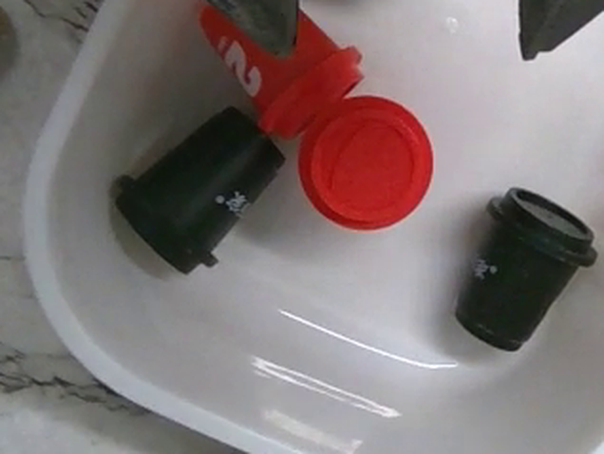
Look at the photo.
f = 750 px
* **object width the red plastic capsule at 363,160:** 1.4 inches
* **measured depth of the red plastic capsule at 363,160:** 7.8 inches
